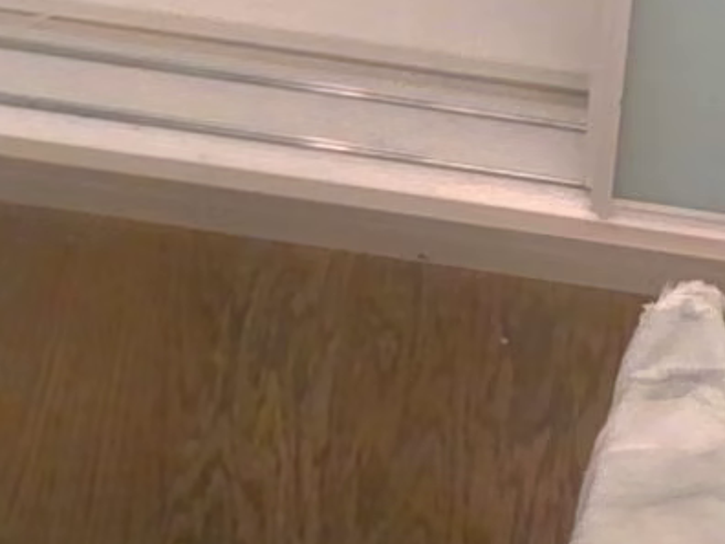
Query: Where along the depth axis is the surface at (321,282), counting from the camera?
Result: ~818 millimeters
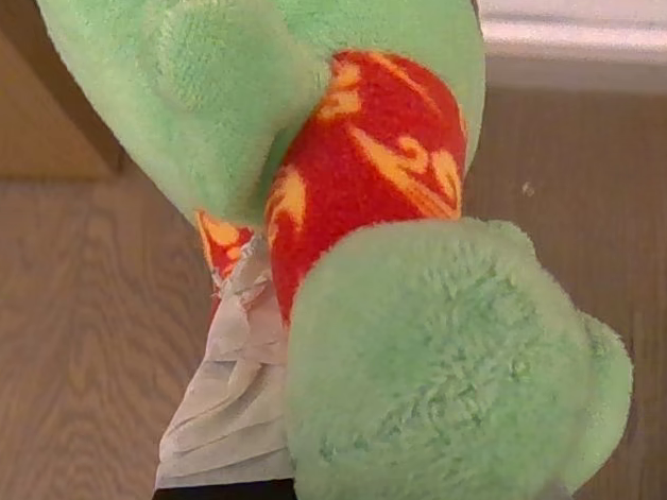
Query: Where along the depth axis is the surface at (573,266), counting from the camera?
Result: ~702 millimeters
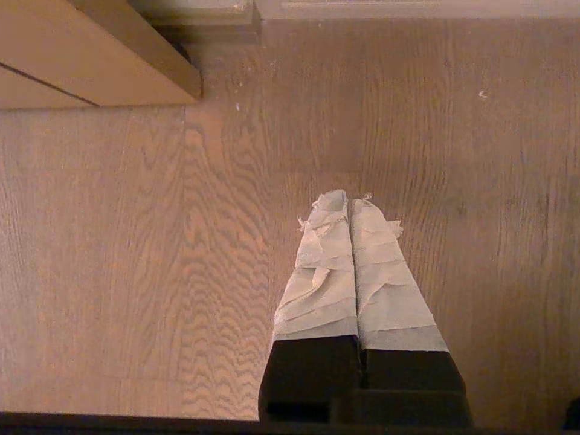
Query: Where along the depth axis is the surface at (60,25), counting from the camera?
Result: ~336 millimeters
